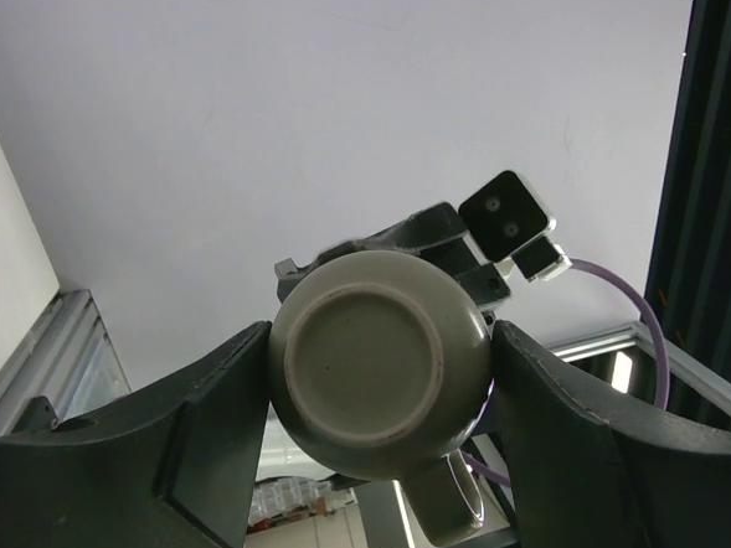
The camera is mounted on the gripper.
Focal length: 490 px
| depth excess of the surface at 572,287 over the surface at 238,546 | 0.756 metres |
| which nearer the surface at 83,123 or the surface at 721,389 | The surface at 83,123 |
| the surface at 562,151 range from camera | 0.740 metres |
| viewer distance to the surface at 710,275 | 2.124 metres |
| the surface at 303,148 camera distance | 0.656 metres |
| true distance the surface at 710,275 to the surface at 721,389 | 1.668 metres |
